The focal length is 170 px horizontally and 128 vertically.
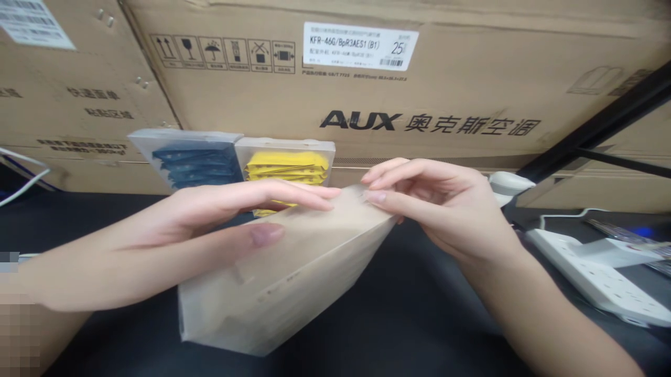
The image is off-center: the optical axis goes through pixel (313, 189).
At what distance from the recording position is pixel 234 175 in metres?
0.293

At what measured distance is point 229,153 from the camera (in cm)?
26.0

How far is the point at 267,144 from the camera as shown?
0.247m

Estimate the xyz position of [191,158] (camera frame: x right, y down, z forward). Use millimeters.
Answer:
(-198, -66, 268)

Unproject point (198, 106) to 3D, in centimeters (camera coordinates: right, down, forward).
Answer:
(-18.4, -17.5, 26.3)

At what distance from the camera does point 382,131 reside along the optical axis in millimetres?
292

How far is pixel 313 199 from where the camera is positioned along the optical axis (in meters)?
0.096

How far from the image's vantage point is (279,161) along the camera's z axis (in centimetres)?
26.3

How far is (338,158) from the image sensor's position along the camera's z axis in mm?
319

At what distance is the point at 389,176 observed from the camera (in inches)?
4.65

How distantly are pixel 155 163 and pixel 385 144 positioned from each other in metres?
0.403

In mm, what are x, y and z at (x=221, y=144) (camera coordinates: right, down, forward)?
(-139, -89, 247)

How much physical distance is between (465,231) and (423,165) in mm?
61

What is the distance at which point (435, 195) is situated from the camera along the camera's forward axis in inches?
5.60

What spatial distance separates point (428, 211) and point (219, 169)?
0.302 m
